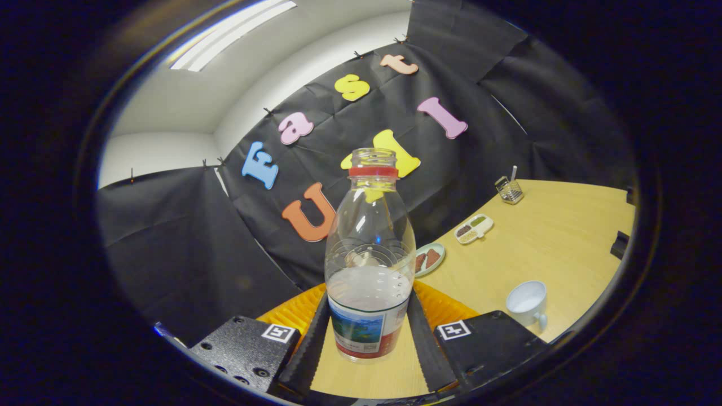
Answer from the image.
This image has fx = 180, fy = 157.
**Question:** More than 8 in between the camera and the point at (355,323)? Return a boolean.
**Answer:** False

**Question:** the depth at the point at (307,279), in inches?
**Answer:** 35.7 in.

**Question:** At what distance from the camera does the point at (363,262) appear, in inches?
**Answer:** 3.8 in.

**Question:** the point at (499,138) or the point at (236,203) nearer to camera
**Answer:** The point at (499,138).

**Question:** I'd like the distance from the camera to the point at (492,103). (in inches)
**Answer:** 25.1 in.

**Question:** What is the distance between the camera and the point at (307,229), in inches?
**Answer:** 33.0 in.

